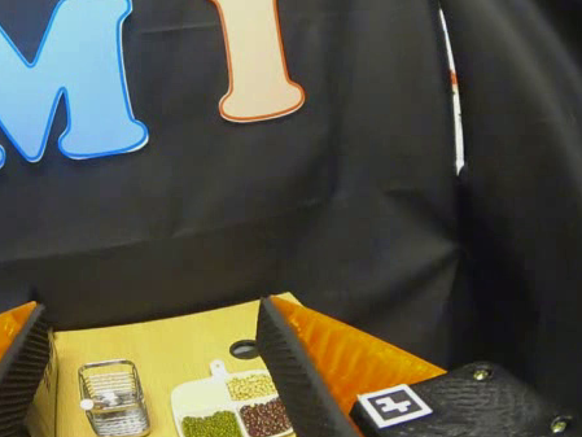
### How far off is the spot at (261, 39) from whoever took this picture? Roughly is fine. Say it as you would aloud.
Six hundred thirty-seven millimetres.

### depth check: the spot at (348, 240) vs the spot at (318, 42), which is farther
The spot at (348, 240).

### depth from camera for the spot at (227, 77)
Roughly is fine. Say it as you would aloud.
Six hundred thirty-three millimetres.

### closer to camera: the spot at (200, 140) or the spot at (208, 416)?
The spot at (208, 416).

### Give me the depth of the spot at (447, 287). Roughly is fine. Say it as you would aloud.
Eight hundred eighty-six millimetres.

### Please estimate how far the spot at (318, 42) lies from the spot at (348, 240). Roughly is fine. Say it as you would aloud.
Four hundred twenty-five millimetres.

### How distant is the spot at (200, 140) from the spot at (208, 416)? Roughly is fine. Say it as you would aloud.
Four hundred seventy-three millimetres.

